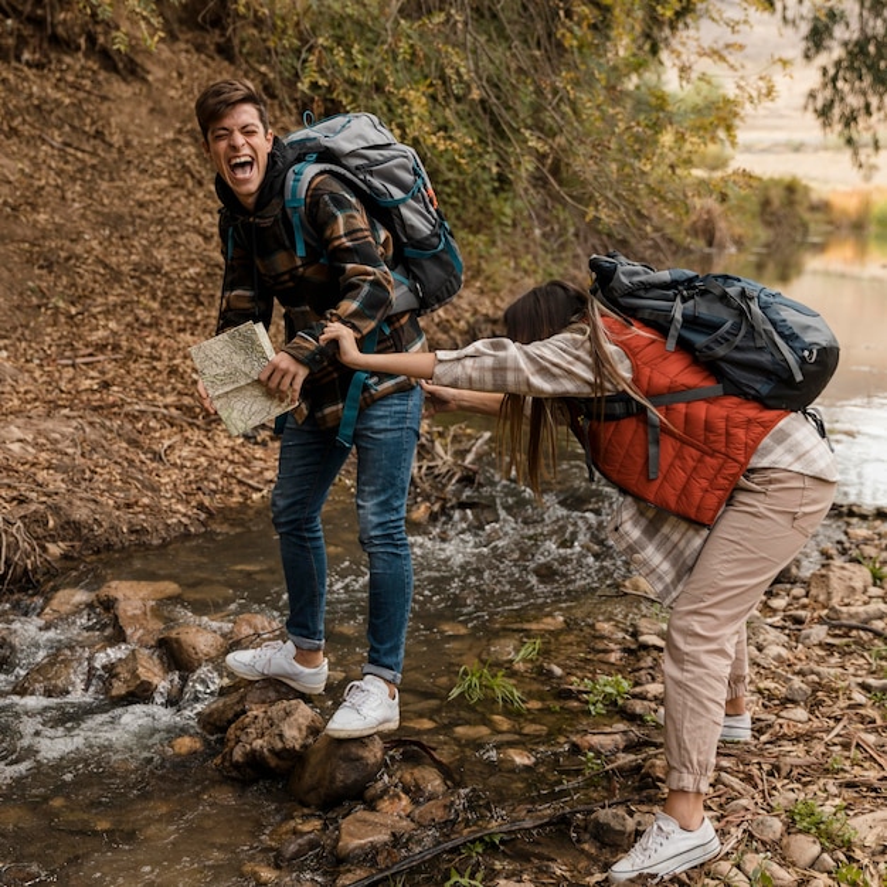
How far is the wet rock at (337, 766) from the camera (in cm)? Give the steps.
Edge pixels: (293, 771), (380, 771)
Actual span ~ 27.5 cm
Span in the image = 380 - 293 = 87 px
Focal length ~ 1040 px
Depth = focal length * actual span / span in the image = 1040 * 27.5 / 87 = 328.7 cm
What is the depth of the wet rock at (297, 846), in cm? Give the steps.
Edge pixels: (276, 857), (322, 837)
Actual span ~ 14.7 cm
Span in the image = sqrt((322 - 276)**2 + (857 - 837)**2) = 50 px
Depth = focal length * actual span / span in the image = 1040 * 14.7 / 50 = 305.8 cm
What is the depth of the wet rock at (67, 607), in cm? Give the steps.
Edge pixels: (41, 612), (94, 595)
Actual span ~ 25.1 cm
Span in the image = sqrt((94 - 41)**2 + (612 - 595)**2) = 56 px
Depth = focal length * actual span / span in the image = 1040 * 25.1 / 56 = 466.1 cm
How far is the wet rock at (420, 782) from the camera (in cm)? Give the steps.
Edge pixels: (394, 778), (444, 778)
Actual span ~ 16.1 cm
Span in the image = 444 - 394 = 50 px
Depth = focal length * actual span / span in the image = 1040 * 16.1 / 50 = 334.9 cm
